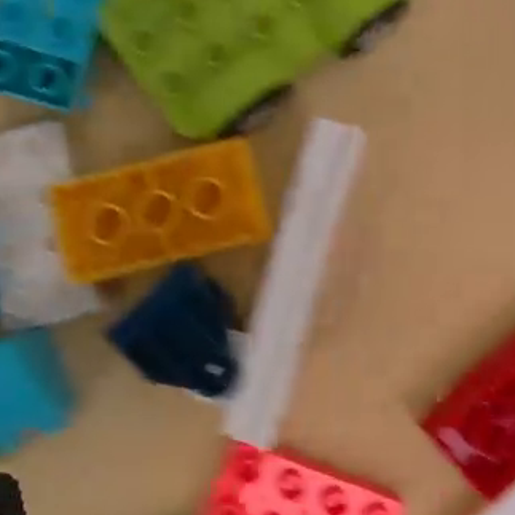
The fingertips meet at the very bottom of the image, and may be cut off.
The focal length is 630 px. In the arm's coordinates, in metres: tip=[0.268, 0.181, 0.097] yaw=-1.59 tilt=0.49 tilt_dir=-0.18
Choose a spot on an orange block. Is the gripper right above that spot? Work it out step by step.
Orange block: pixel (163, 211)
Spot straight below the gripper: (294, 387)
Offset right in the image ~ -0.042 m
Offset up in the image ~ 0.059 m
Image right, in the arm's axes = (cos(yaw), sin(yaw)) = (cos(-1.59), sin(-1.59)) = (-0.019, -1.000)
Image up, in the arm's axes = (-sin(yaw), cos(yaw)) = (1.000, -0.019)
Move = offset right * image right + offset up * image up = -0.042 * (-0.019, -1.000) + 0.059 * (1.000, -0.019) = (0.060, 0.041) m
Goal = tip + move = (0.268, 0.181) + (0.060, 0.041) = (0.328, 0.222) m
Distance to move = sqrt(0.060**2 + 0.041**2) = 0.073 m
Lined up (within 0.02 m)? 0.073 >= 0.02, so no
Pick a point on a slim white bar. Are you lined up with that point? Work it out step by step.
Slim white bar: pixel (295, 283)
Spot straight below the gripper: (294, 387)
Offset right in the image ~ -0.002 m
Offset up in the image ~ 0.036 m
Image right, in the arm's axes = (cos(yaw), sin(yaw)) = (cos(-1.59), sin(-1.59)) = (-0.019, -1.000)
Image up, in the arm's axes = (-sin(yaw), cos(yaw)) = (1.000, -0.019)
Move = offset right * image right + offset up * image up = -0.002 * (-0.019, -1.000) + 0.036 * (1.000, -0.019) = (0.036, 0.001) m
Goal = tip + move = (0.268, 0.181) + (0.036, 0.001) = (0.304, 0.182) m
Distance to move = sqrt(0.036**2 + 0.001**2) = 0.036 m
Lined up (within 0.02 m)? 0.036 >= 0.02, so no
